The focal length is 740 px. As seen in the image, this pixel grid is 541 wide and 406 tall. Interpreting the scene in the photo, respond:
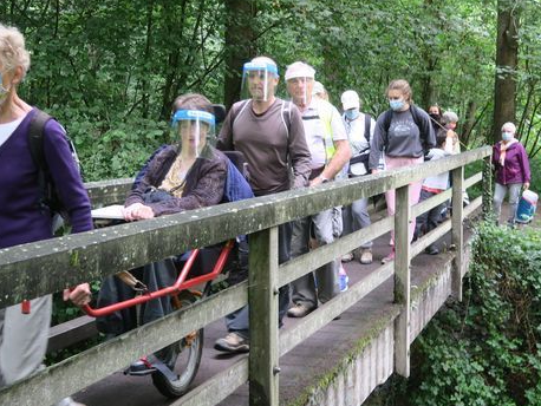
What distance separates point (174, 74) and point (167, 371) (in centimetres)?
664

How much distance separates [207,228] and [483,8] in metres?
15.8

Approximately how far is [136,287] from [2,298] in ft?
5.60

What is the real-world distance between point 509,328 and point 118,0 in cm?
646

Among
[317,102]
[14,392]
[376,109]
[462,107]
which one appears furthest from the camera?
[462,107]

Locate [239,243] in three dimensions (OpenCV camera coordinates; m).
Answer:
(-0.17, 0.22, 3.94)

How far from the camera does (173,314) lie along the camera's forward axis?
259cm

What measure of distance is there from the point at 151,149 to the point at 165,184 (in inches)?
178

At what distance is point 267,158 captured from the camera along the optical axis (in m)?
4.77

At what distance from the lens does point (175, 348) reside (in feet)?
12.7

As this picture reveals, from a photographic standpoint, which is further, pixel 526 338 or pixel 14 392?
pixel 526 338

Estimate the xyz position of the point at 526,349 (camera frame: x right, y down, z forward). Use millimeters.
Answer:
(3167, 1823, 9394)

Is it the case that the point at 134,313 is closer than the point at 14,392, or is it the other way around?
the point at 14,392

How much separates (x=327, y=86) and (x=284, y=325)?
619 cm

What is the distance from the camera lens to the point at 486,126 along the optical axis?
929 inches

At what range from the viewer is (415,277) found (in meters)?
6.52

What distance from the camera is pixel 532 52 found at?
1568 cm

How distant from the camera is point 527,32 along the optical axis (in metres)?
14.7

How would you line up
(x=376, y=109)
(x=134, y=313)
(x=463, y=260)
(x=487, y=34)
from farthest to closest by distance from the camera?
(x=487, y=34) > (x=376, y=109) > (x=463, y=260) > (x=134, y=313)

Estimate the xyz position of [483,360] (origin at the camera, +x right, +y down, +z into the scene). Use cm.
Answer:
(260, 192, 922)

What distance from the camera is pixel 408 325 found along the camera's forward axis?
552cm

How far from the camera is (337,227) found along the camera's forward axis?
5936 mm

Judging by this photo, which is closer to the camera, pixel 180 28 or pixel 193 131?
pixel 193 131
